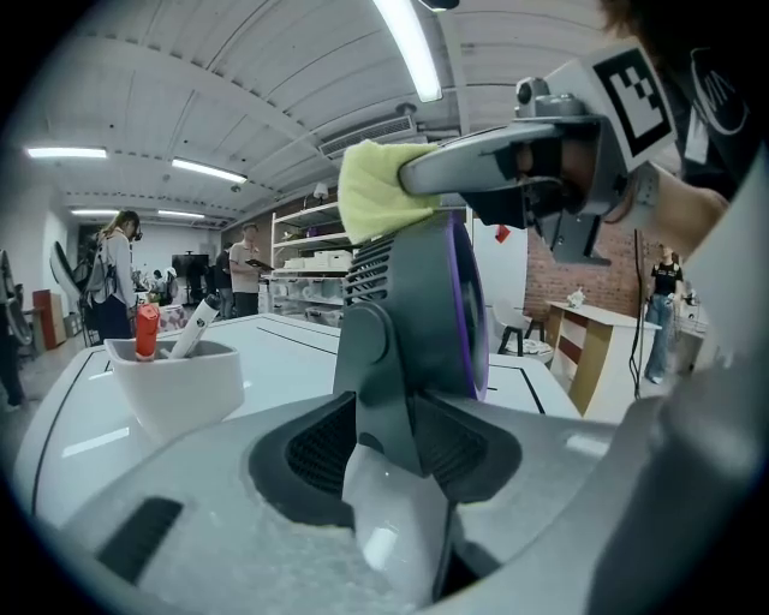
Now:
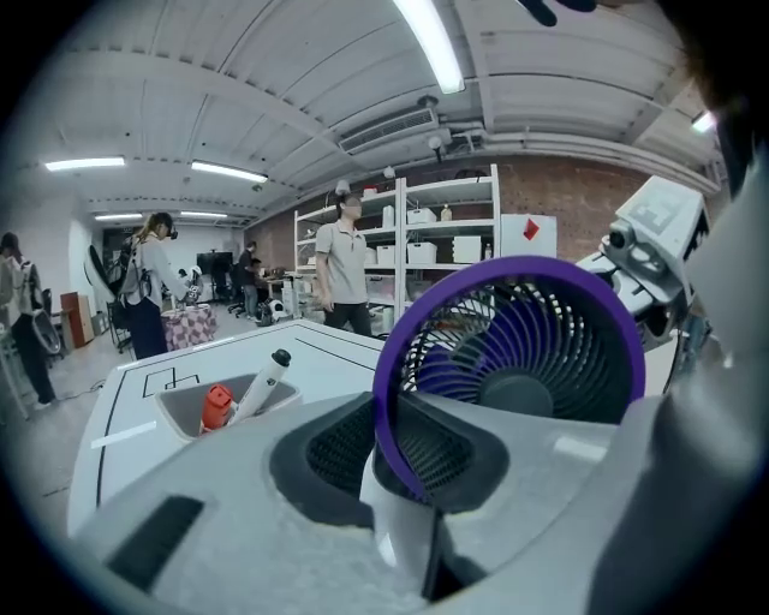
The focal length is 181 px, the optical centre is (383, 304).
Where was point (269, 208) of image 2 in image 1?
[247, 210]
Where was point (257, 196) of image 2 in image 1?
[236, 197]
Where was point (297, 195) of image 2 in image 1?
[276, 197]
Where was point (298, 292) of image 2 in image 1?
[274, 295]
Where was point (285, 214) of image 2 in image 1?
[263, 216]
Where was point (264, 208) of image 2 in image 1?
[243, 210]
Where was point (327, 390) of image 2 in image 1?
[276, 368]
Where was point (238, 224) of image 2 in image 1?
[215, 225]
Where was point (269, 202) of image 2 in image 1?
[248, 204]
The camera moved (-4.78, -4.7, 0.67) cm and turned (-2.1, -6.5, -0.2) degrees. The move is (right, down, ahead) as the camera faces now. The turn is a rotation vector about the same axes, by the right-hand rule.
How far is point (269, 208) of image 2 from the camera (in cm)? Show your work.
Same point in image 1: (247, 210)
Lens distortion: too large to triangulate
Depth ≈ 425.6 cm
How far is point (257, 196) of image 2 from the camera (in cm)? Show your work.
Same point in image 1: (236, 197)
Lens distortion: too large to triangulate
Depth ≈ 362.1 cm
